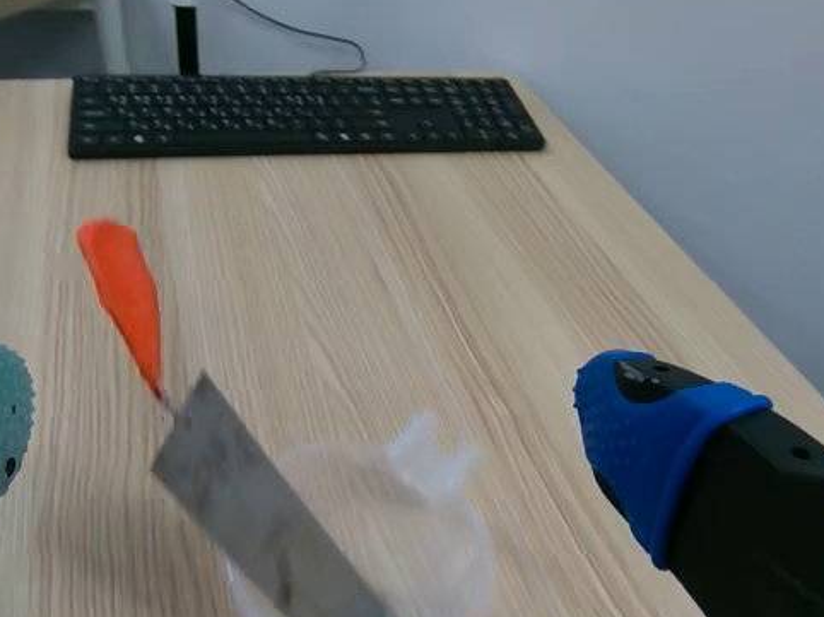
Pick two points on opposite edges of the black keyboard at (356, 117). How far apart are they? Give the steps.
Real span ~ 40.6 cm
Edge pixels: (70, 117), (529, 117)
Span in pixels = 529 - 70 = 459 px
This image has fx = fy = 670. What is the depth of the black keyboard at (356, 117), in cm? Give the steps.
Distance = focal length * real span / span in pixels = 670 * 40.6 / 459 = 59.3 cm
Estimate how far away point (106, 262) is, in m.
0.189
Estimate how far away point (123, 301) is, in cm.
19.1
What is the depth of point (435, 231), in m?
0.510
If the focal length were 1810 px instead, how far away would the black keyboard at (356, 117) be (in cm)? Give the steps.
Distance = focal length * real span / span in pixels = 1810 * 40.6 / 459 = 160.1 cm
